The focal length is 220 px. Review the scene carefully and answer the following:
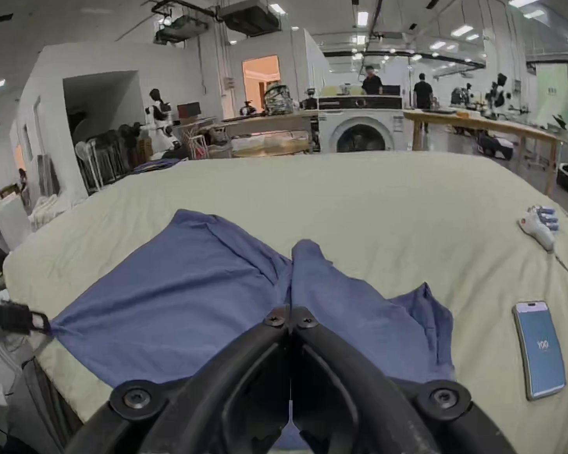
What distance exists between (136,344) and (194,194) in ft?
1.87

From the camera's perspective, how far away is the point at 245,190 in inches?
27.42

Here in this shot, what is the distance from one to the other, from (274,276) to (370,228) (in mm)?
223

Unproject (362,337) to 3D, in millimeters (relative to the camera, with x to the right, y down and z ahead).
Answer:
(92, 133, 233)

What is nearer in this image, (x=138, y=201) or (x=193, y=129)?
(x=138, y=201)

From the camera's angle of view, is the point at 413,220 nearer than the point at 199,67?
Yes

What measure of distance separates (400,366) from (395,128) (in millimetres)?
1502

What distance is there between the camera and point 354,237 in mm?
416

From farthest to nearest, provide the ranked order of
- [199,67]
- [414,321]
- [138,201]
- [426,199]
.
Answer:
1. [199,67]
2. [138,201]
3. [426,199]
4. [414,321]

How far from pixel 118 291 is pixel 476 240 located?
2.261 feet

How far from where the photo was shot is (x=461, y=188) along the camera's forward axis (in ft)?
1.76

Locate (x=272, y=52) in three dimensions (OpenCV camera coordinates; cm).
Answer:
(-36.3, -503.0, 511.3)

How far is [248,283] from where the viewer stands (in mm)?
345

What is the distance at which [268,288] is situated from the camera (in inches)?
13.05

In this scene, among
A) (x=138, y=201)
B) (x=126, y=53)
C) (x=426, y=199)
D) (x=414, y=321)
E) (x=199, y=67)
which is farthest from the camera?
(x=199, y=67)

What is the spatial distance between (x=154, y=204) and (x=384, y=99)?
145.0 centimetres

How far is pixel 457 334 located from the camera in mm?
201

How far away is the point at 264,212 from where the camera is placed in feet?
1.81

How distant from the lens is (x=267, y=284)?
341mm

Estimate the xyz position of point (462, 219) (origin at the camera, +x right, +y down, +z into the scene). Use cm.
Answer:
(40.8, -1.0, 39.9)

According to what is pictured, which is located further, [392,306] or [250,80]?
[250,80]

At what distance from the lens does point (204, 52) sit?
15.787 ft

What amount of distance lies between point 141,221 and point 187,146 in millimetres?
4295
